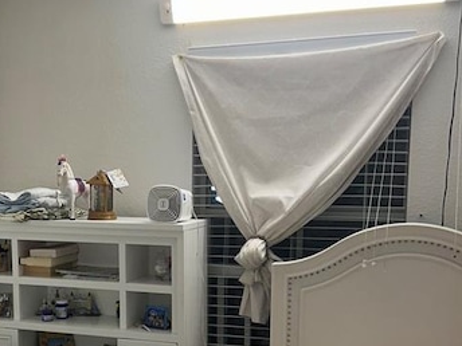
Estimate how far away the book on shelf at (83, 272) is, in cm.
363.1
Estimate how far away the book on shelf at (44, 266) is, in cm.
355.3
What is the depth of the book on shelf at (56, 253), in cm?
362.3
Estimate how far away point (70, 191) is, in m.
3.49
